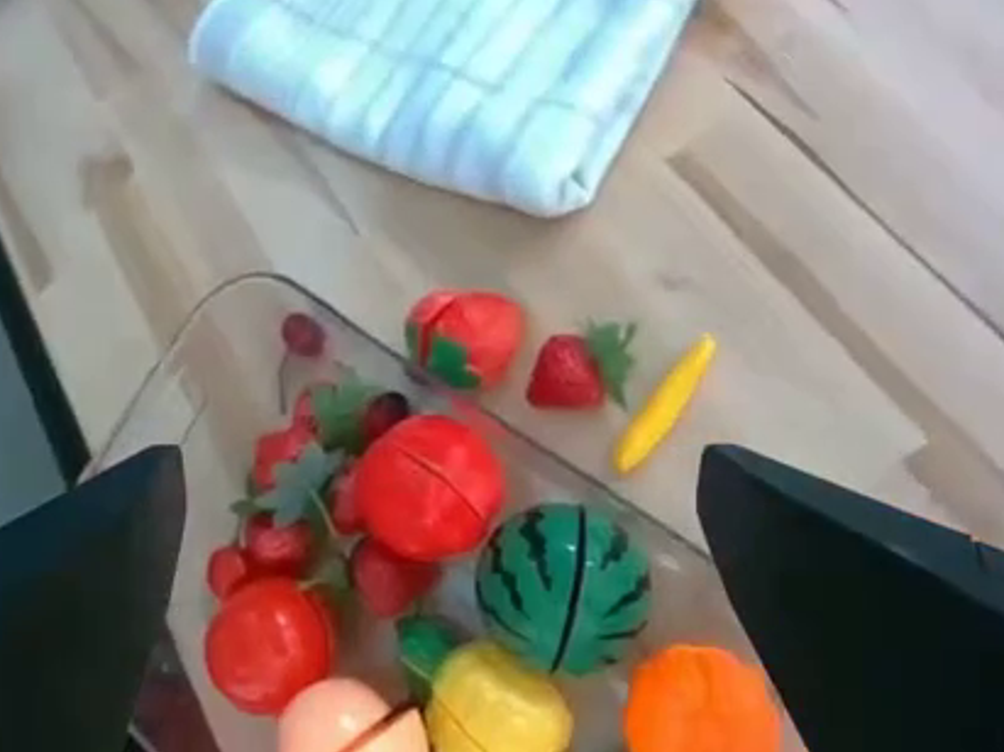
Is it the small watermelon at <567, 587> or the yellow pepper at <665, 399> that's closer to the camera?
The small watermelon.
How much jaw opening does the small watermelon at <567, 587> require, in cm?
~5.7 cm.
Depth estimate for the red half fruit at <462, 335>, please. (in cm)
~32.8 cm.
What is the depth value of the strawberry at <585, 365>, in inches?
~12.7 in.
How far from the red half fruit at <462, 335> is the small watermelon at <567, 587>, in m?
~0.110 m.
